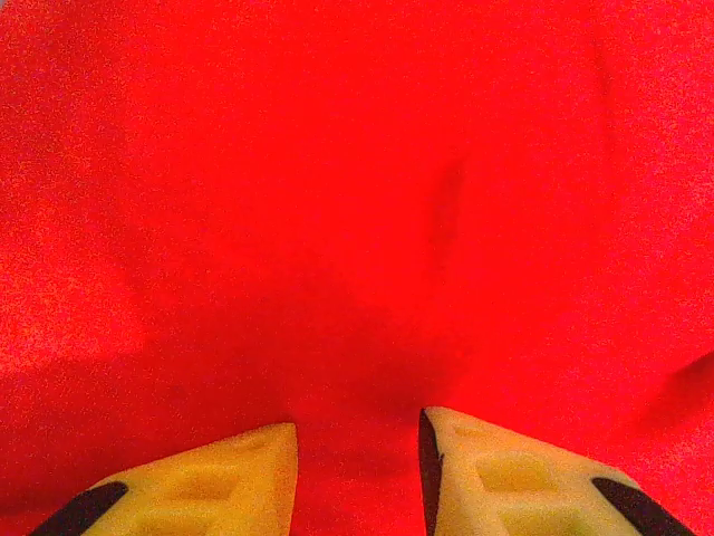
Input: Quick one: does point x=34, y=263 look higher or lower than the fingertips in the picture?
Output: Higher.
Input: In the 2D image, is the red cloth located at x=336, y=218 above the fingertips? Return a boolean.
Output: True.
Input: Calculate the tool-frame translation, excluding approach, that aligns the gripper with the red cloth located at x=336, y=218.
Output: 0.4 cm to the left, 4.3 cm up.
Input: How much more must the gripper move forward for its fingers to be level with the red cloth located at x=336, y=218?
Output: 1.5 cm.
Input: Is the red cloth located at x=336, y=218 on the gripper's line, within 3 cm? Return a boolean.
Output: False
